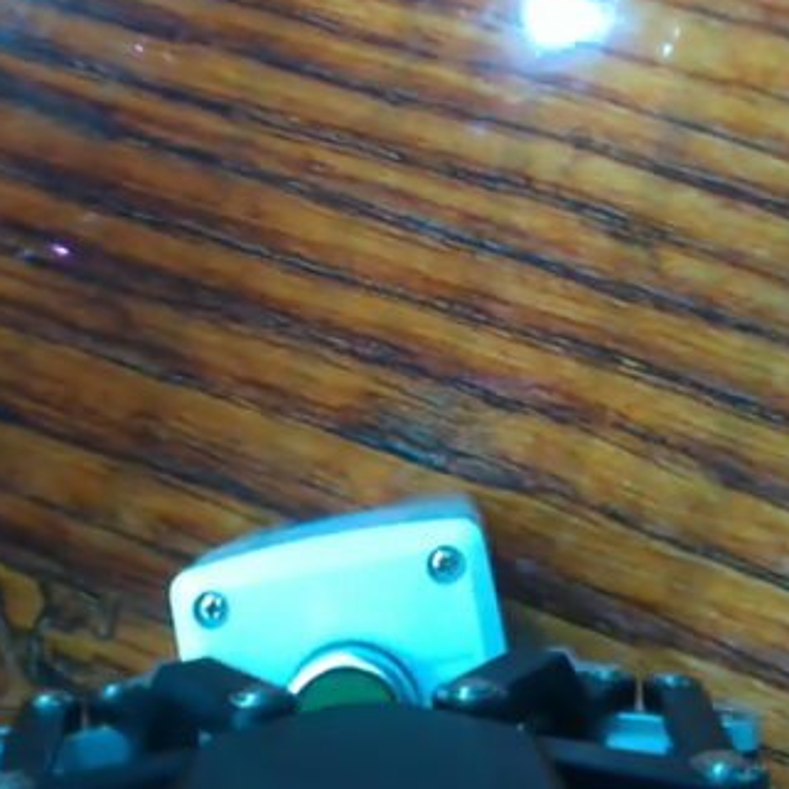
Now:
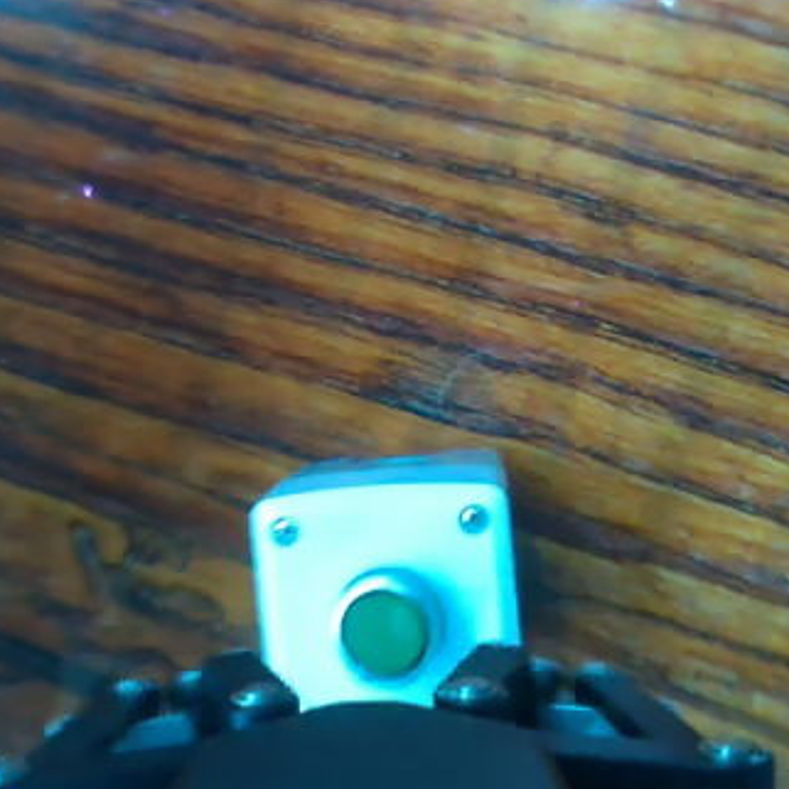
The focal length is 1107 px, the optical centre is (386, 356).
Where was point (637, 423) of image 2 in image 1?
[663, 479]
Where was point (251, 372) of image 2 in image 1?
[211, 400]
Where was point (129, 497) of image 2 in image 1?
[52, 545]
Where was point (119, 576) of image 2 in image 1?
[29, 644]
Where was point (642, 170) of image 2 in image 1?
[675, 185]
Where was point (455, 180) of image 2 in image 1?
[461, 187]
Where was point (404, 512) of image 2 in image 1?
[394, 556]
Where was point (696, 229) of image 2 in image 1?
[736, 255]
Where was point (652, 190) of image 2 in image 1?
[686, 208]
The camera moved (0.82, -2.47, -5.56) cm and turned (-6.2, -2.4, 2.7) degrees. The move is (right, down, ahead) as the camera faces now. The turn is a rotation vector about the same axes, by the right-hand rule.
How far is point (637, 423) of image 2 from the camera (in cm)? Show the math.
Match in image 1: (663, 479)
Lens distortion: small
Without the rotation = (663, 479) rotated by (6.2, 2.4, -2.7) degrees = (714, 345)
Parallax in y = 345 - 423 = -78 px
Pixels from centre = 345 - 356 = -11 px
Depth = (focal length * move down - pixels from centre * move ahead) / parallax = (1107 * (-2.47) - (-11) * (-5.56)) / (-78) = (-2734.29 - 61.16) / (-78) = -2795.45 / (-78) = 35.8 cm
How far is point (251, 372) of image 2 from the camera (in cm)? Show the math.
Match in image 1: (211, 400)
Lens distortion: small
Without the rotation = (211, 400) rotated by (6.2, 2.4, -2.7) degrees = (258, 287)
Parallax in y = 287 - 372 = -85 px
Pixels from centre = 287 - 356 = -69 px
Depth = (focal length * move down - pixels from centre * move ahead) / parallax = (1107 * (-2.47) - (-69) * (-5.56)) / (-85) = (-2734.29 - 383.64) / (-85) = -3117.93 / (-85) = 36.7 cm
